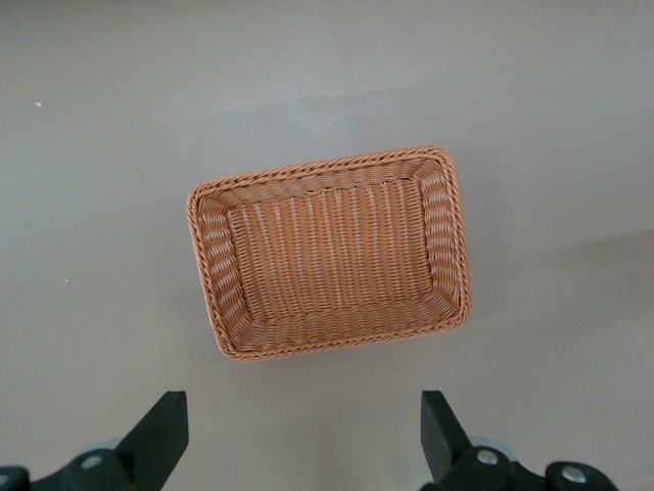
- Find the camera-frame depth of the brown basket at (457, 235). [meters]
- 0.503 meters
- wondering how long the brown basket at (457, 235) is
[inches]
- 13.4 inches
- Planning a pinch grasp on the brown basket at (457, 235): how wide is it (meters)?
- 0.240 meters
